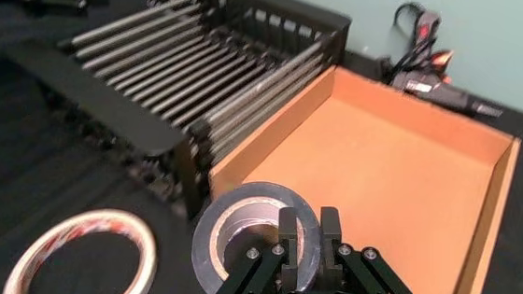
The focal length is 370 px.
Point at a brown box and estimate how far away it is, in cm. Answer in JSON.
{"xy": [415, 175], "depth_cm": 35.1}
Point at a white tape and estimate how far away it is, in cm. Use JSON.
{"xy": [113, 221], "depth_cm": 28.6}
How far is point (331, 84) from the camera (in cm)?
42.7
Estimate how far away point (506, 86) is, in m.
0.436
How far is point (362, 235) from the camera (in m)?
0.296
